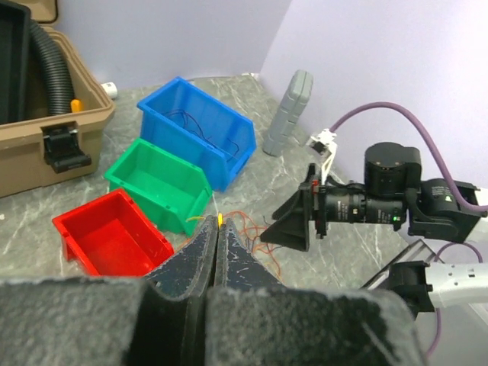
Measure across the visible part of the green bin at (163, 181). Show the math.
Real span ≈ 18.8 cm
Edge pixels: (114, 163), (203, 211)
Span in pixels = √((203 − 114)² + (211 − 163)²) = 101 px
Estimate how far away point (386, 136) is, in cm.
84.1
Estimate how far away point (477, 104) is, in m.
0.676
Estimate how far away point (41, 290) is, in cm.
3.4
